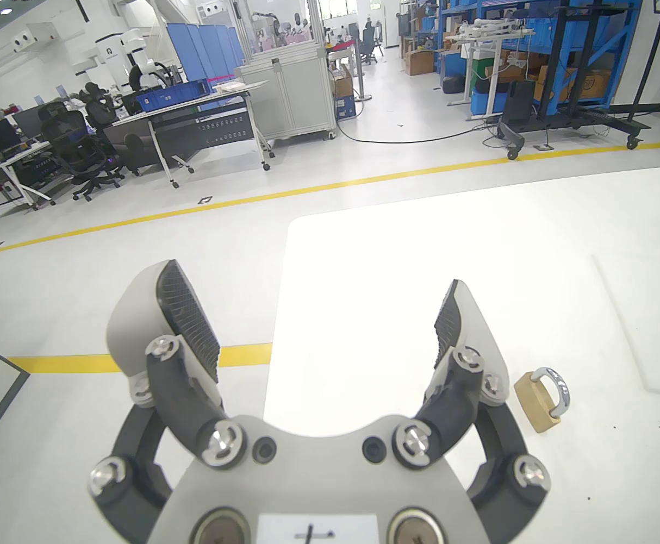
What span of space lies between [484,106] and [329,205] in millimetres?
2107

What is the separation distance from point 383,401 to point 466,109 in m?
3.590

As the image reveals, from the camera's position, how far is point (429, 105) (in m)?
3.206

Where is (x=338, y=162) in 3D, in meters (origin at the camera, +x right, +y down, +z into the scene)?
(0.083, -1.019, 2.396)

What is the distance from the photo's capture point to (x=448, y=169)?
1.968 metres

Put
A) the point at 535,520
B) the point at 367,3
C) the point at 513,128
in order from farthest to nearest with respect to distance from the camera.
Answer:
1. the point at 367,3
2. the point at 513,128
3. the point at 535,520

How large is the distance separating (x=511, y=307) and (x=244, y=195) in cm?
227.4

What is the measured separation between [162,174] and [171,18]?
4.976 m

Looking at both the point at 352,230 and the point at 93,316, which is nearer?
the point at 352,230

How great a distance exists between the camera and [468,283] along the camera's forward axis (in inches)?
13.73

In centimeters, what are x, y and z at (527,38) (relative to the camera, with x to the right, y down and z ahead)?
(182.6, -215.7, 217.9)

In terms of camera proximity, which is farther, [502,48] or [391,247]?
[502,48]

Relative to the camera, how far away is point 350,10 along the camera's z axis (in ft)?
17.630

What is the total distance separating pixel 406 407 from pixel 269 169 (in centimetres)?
265.7

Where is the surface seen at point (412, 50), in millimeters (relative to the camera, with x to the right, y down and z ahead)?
(1641, -4377, 4910)

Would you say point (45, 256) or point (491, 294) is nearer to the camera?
point (491, 294)

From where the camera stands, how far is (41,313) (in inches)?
62.42

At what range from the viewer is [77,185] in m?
3.411

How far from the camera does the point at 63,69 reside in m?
3.860

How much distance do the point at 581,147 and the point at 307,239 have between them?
8.602ft

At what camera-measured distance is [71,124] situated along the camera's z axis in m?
2.810

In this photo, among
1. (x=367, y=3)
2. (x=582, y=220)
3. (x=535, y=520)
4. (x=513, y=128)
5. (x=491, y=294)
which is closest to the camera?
(x=535, y=520)

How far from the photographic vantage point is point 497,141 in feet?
7.112
